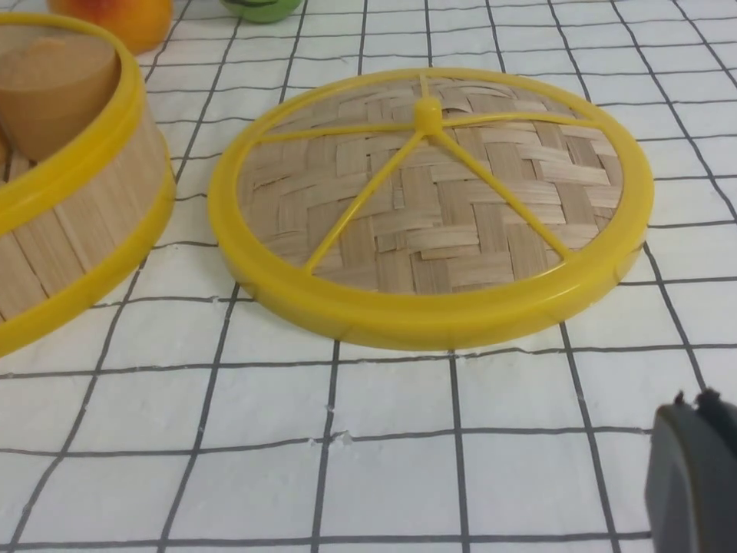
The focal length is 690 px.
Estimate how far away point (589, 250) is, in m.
0.30
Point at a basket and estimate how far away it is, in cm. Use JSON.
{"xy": [34, 254], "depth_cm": 29.0}
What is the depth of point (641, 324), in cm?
29.4
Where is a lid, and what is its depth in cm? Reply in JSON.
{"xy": [428, 203], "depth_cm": 31.5}
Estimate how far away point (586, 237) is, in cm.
30.5
